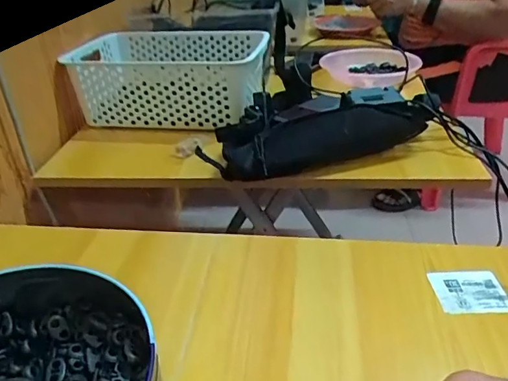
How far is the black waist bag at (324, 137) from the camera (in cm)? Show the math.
Edge pixels: (225, 168), (425, 118)
Actual span: about 27.2 cm
Span in pixels = sqrt((425 - 225)^2 + (168 - 118)^2) = 206 px
Focal length: about 460 px
Distance from the camera = focal length * actual span / span in pixels = 460 * 27.2 / 206 = 60.7 cm
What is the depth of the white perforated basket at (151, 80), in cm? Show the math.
Edge pixels: (58, 62), (265, 62)
Actual span: about 37.2 cm
Span in pixels = 265 - 58 = 207 px
Distance from the camera = focal length * actual span / span in pixels = 460 * 37.2 / 207 = 82.7 cm
